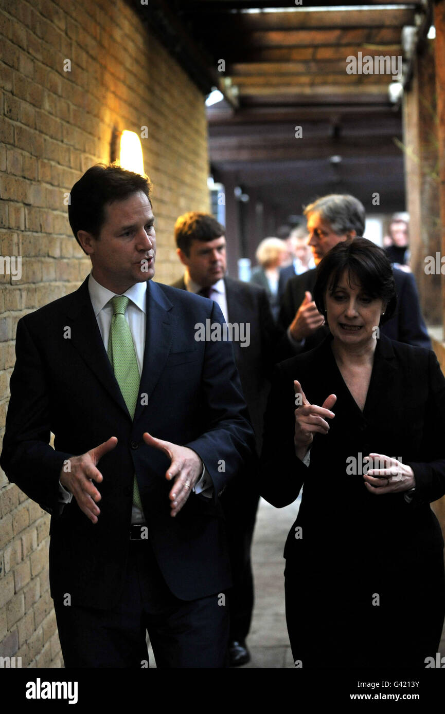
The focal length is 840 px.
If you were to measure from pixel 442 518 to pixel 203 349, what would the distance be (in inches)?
90.4

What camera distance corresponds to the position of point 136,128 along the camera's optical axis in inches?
208

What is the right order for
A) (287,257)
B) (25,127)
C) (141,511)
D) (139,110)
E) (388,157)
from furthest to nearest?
(388,157)
(287,257)
(139,110)
(25,127)
(141,511)

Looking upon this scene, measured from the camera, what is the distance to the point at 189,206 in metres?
7.31

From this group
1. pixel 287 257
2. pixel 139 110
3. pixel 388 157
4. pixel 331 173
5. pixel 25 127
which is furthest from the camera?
pixel 331 173

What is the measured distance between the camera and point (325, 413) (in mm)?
2012

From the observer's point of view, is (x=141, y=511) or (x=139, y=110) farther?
(x=139, y=110)

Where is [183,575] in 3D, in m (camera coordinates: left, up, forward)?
(0.10, -0.55, 2.09)

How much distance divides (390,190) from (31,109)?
2353cm

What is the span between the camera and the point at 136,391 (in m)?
2.12

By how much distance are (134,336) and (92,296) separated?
15 cm

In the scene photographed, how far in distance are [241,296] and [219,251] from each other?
0.22m

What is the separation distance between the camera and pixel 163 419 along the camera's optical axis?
2102 mm

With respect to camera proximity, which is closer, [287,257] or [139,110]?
[139,110]

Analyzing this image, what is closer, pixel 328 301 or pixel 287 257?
pixel 328 301

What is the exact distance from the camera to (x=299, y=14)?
6.79 meters

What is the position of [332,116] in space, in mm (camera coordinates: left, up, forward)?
(-1552, 3414, 11859)

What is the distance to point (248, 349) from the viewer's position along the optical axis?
377 centimetres

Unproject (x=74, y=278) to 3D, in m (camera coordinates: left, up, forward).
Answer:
(0.66, 0.35, 3.76)

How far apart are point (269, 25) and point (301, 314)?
173 inches

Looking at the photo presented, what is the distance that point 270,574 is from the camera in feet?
17.1

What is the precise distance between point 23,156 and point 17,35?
16.7 inches

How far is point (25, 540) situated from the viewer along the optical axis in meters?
3.07
